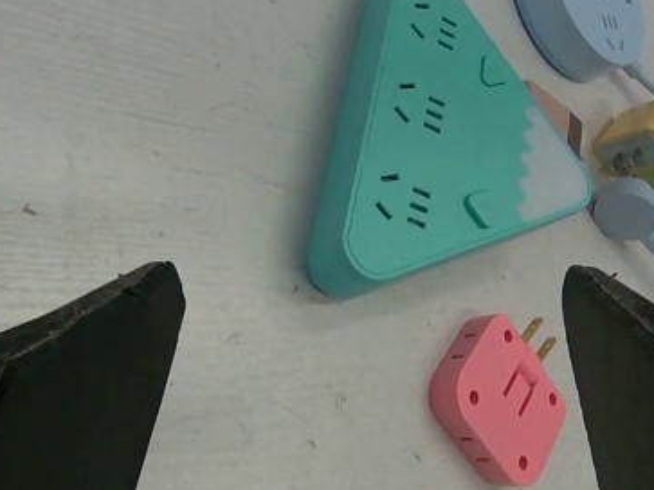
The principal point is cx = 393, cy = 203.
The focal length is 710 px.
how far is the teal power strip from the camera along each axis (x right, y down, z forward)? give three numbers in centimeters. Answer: (2.2, -1.5, 28.0)
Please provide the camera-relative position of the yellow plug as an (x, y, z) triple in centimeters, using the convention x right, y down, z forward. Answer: (14.6, -4.0, 40.8)
